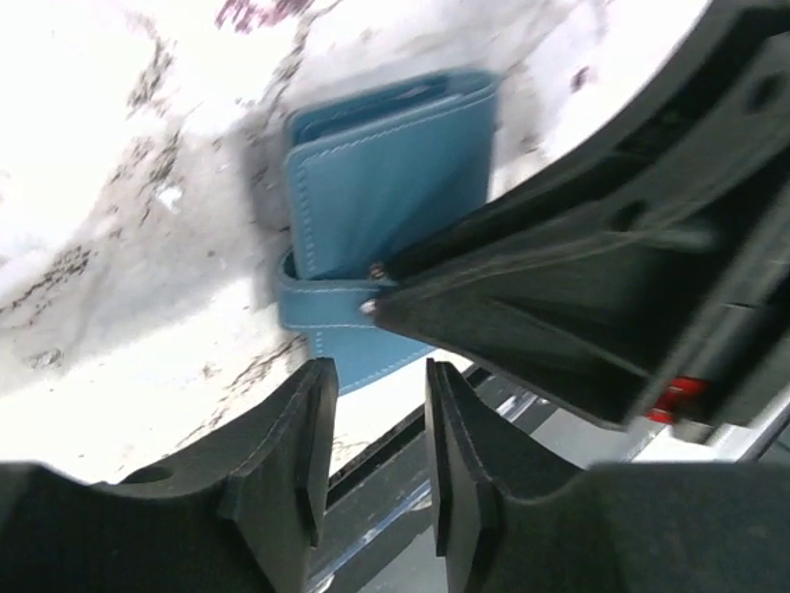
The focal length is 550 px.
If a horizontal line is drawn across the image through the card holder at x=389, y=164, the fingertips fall below it.
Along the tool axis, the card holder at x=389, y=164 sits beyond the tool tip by 2.0 in.
